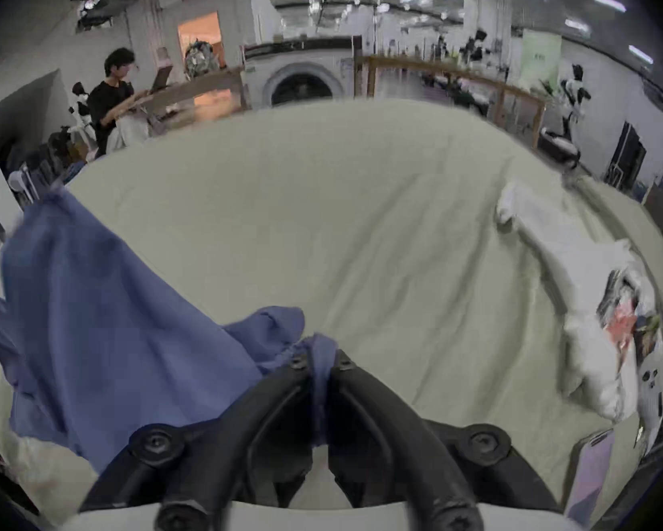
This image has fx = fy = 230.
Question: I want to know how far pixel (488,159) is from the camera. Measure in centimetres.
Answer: About 36.4 centimetres.

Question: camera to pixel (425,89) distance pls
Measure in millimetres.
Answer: Approximately 4338 millimetres.

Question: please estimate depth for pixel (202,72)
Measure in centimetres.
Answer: It's 91.5 centimetres away.

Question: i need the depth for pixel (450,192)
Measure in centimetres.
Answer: 28.3 centimetres.

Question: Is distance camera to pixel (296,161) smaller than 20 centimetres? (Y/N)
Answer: N

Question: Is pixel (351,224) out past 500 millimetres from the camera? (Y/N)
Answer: N

